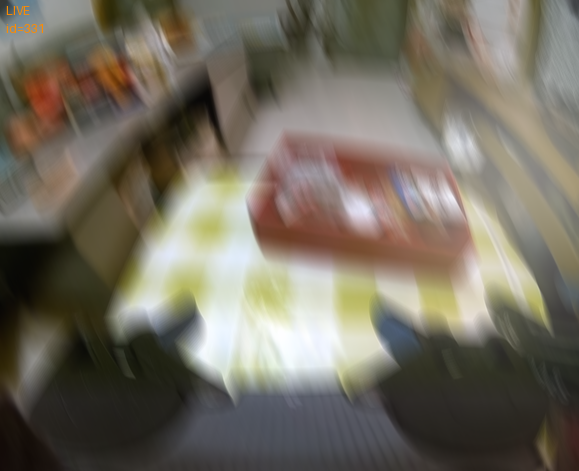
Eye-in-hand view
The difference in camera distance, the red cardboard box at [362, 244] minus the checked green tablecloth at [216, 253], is -5.8 cm.
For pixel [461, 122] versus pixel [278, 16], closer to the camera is pixel [461, 122].
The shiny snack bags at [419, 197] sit 34.7 cm from the camera.
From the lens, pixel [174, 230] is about 40.9 cm away.
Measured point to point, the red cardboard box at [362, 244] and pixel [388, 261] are 4.4 cm apart.
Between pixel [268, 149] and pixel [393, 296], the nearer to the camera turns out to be pixel [393, 296].
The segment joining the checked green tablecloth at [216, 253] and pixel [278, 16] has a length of 358.4 cm.
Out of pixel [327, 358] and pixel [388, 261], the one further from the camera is pixel [388, 261].
